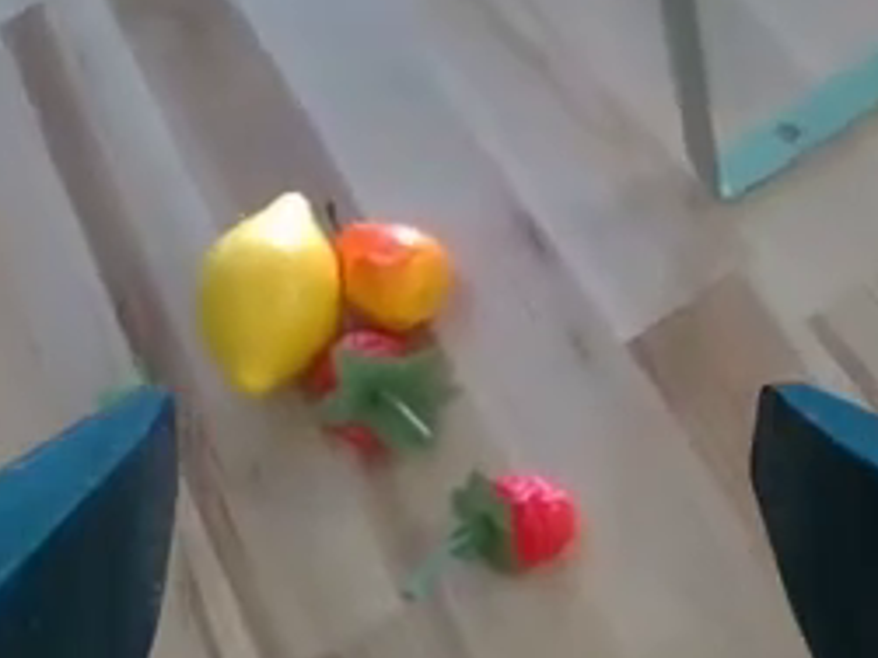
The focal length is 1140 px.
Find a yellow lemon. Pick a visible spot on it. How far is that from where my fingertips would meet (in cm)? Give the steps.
Where the fingertips would meet: pixel (488, 422), depth ≈ 10.9 cm
Yellow lemon: pixel (267, 267), depth ≈ 32.2 cm
Forward = object depth - fingertip depth = 32.2 - 10.9 = 21.3 cm
Right of the fingertips ≈ -4.2 cm
Down from the fingertips ≈ -0.8 cm
Straight-line distance = √(forward² + right² + down²) = √(21.3² + (-4.2)² + (-0.8)²) = 21.7 cm
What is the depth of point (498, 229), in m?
0.345
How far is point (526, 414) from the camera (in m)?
0.318
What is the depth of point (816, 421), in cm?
9.4
